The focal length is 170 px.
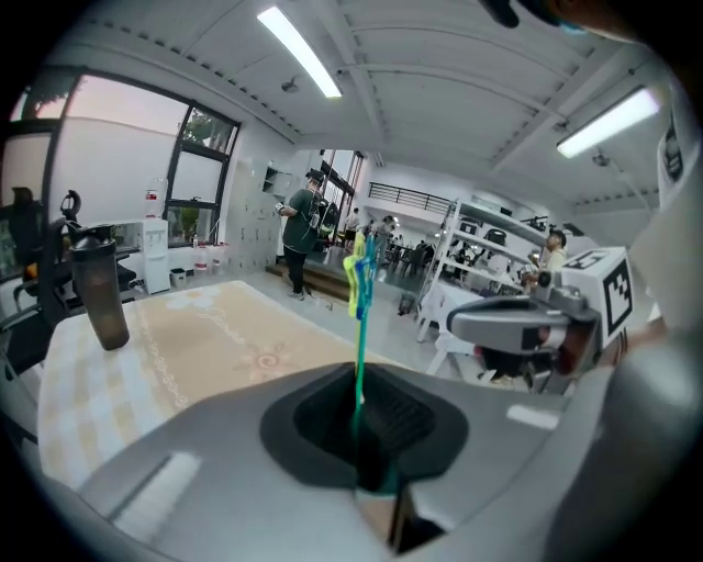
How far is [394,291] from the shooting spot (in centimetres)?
286.2

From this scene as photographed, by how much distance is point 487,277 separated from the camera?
1.91 m

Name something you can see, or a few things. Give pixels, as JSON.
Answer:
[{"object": "star stick", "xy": [359, 328]}]

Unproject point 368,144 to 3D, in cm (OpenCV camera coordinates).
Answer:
(21.4, -239.8, 240.8)

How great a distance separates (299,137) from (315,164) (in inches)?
34.25

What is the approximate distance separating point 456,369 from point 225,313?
1945mm

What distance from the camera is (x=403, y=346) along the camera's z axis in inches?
68.20

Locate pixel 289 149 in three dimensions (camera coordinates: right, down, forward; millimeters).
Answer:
(-1331, -2621, 2655)

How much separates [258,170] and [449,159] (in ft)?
9.79

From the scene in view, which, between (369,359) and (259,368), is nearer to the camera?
(259,368)

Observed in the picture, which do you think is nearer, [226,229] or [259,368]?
[259,368]

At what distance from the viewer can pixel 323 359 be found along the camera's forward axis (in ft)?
1.02

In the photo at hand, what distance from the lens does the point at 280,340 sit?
32.9cm

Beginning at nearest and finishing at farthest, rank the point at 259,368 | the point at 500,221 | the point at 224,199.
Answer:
1. the point at 259,368
2. the point at 500,221
3. the point at 224,199

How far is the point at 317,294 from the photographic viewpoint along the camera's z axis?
242.8 centimetres

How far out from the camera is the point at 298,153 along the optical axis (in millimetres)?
2875

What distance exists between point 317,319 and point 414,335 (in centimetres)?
121.3

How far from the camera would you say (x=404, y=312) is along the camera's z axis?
2551 millimetres
